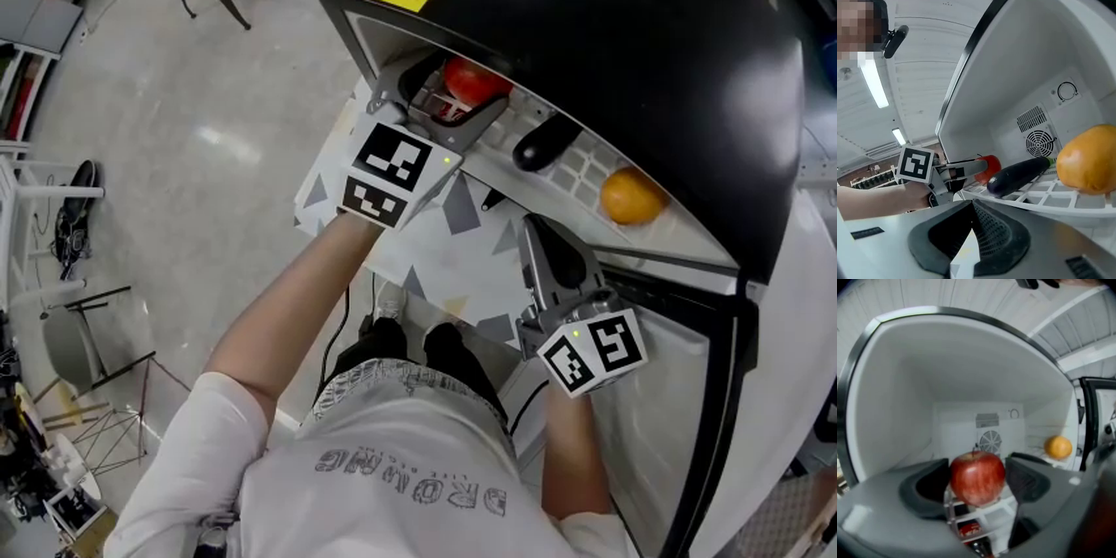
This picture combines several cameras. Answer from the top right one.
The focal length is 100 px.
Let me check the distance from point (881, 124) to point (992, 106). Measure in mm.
Best guess: 3262 mm.
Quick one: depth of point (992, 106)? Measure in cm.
Approximately 26.3 cm.
